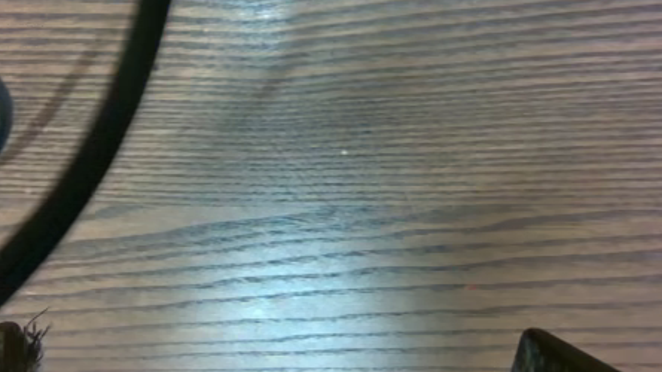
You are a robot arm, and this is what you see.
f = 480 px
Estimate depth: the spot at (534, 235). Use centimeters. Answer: 18.5 cm.
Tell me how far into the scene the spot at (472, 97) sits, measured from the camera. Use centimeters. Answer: 16.7 cm.
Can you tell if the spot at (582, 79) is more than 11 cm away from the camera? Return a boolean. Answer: True
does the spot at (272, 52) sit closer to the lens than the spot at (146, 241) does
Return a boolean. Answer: True
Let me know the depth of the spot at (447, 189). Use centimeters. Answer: 17.9 cm.
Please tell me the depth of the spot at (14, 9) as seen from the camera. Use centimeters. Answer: 15.6 cm.
